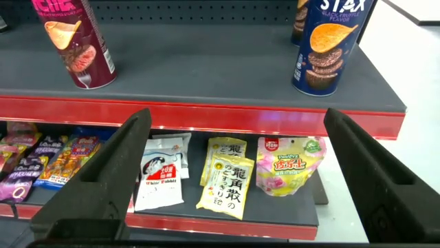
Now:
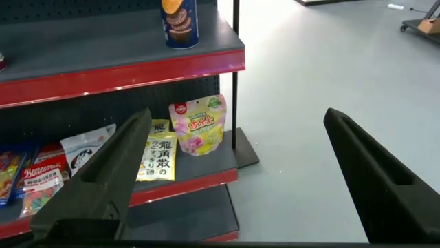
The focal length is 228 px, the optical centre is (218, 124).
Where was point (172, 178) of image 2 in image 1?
[240, 216]
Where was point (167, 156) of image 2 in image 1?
[239, 188]
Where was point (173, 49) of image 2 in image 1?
[300, 92]
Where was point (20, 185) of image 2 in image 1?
hidden
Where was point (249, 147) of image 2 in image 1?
[319, 183]
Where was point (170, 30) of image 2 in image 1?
[307, 71]
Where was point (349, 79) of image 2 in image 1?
out of view
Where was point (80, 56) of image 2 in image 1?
[188, 80]
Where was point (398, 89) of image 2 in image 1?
out of view
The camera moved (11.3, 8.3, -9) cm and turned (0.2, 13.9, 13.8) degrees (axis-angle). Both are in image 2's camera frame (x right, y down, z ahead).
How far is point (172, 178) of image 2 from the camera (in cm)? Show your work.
In image 1: (240, 216)
Lens distortion: small
Without the rotation = (240, 216) rotated by (-0.2, -13.9, -13.8) degrees = (206, 215)
Disparity in y = 215 - 178 = 37 px
Pixels from centre = 215 - 124 = 91 px
Depth = (focal length · move down - pixels from centre · move ahead) / disparity = (228 · 8.3 - 91 · (-9)) / 37 = (1892.4 - (-819)) / 37 = 2711.4 / 37 = 73.3 cm
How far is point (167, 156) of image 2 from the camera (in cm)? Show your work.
In image 1: (239, 188)
Lens distortion: small
Without the rotation = (239, 188) rotated by (-0.2, -13.9, -13.8) degrees = (199, 189)
Disparity in y = 189 - 156 = 33 px
Pixels from centre = 189 - 124 = 65 px
Depth = (focal length · move down - pixels from centre · move ahead) / disparity = (228 · 8.3 - 65 · (-9)) / 33 = (1892.4 - (-585)) / 33 = 2477.4 / 33 = 75.1 cm
